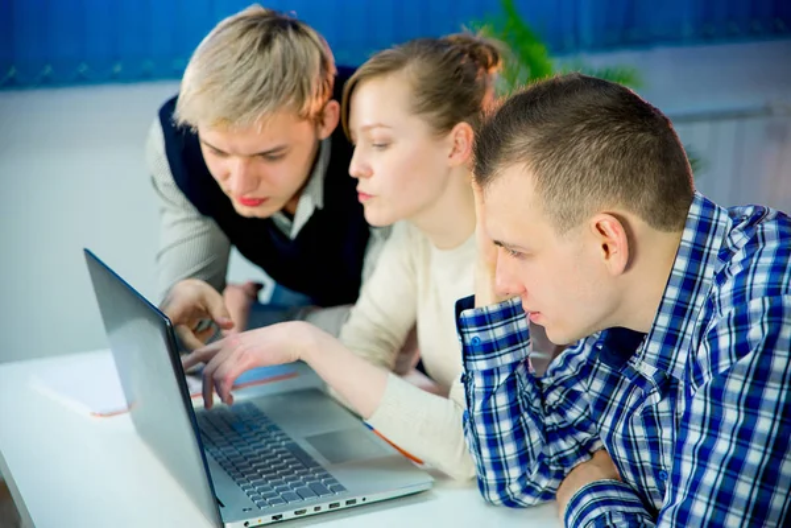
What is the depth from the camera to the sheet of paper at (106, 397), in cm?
242.2
